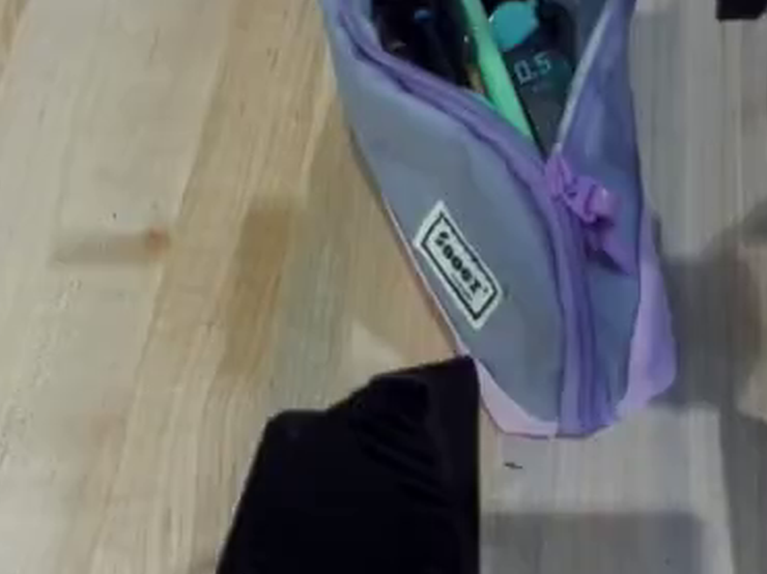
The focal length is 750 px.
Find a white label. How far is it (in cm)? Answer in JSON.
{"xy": [455, 266], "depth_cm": 24.7}
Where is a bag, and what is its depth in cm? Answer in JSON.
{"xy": [513, 235], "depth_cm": 22.1}
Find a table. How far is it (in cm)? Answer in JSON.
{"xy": [46, 299], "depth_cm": 29.2}
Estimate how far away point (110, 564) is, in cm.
26.0
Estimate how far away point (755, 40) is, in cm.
34.6
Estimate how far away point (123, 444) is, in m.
0.274
